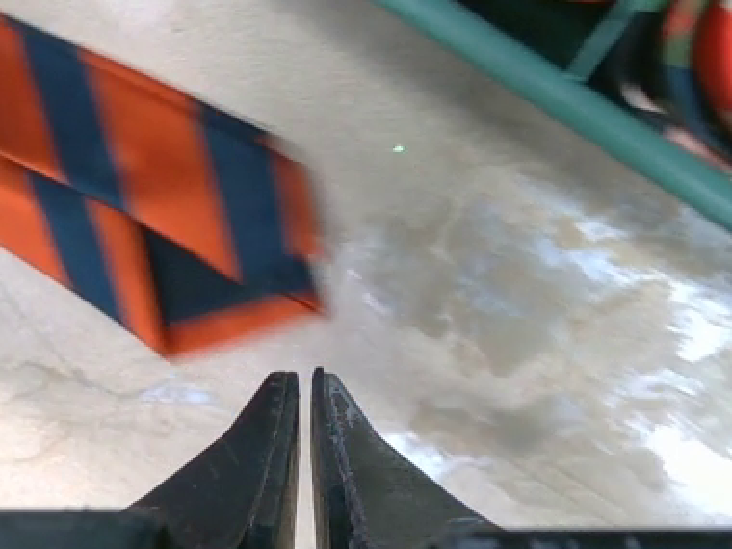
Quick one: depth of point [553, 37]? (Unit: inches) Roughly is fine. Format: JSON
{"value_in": 5}
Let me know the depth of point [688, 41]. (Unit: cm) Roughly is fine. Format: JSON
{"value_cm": 12}
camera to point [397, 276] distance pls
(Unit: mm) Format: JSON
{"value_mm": 198}
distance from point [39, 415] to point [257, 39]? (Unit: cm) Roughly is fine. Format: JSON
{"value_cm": 14}
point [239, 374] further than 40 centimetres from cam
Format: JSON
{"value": false}
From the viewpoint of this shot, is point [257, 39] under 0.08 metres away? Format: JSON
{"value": false}
